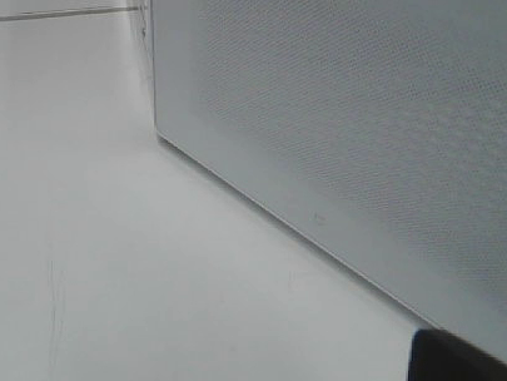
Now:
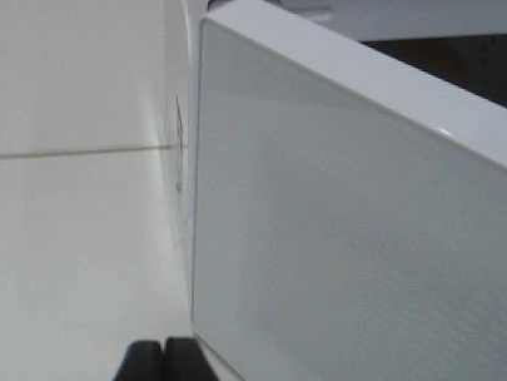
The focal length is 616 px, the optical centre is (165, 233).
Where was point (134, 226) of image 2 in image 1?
[106, 68]
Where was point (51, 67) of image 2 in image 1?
out of view
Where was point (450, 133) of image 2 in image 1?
out of view
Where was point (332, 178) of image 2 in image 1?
out of view
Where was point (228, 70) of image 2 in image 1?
out of view
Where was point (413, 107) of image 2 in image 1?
out of view
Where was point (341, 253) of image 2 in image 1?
[256, 2]
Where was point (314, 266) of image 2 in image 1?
[240, 23]
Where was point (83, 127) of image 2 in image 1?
out of view
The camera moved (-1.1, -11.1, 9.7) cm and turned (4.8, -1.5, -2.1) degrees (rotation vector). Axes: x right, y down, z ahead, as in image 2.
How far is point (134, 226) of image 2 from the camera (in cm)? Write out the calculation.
Match in image 1: (106, 68)
Lens distortion: small
Corrected for the turn = (106, 68) rotated by (-4.8, 1.5, 2.1) degrees = (128, 121)
Disparity in y = 121 - 226 = -105 px
Pixels from centre = 121 - 233 = -112 px
Depth = (focal length * move down - pixels from centre * move ahead) / disparity = (616 * (-11.1) - (-112) * 9.7) / (-105) = (-6837.6 - (-1086.4)) / (-105) = -5751.2 / (-105) = 54.8 cm
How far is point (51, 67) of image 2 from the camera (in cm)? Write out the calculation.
Match in image 1: out of view, so can't triangulate
Depth ~ 77.3 cm
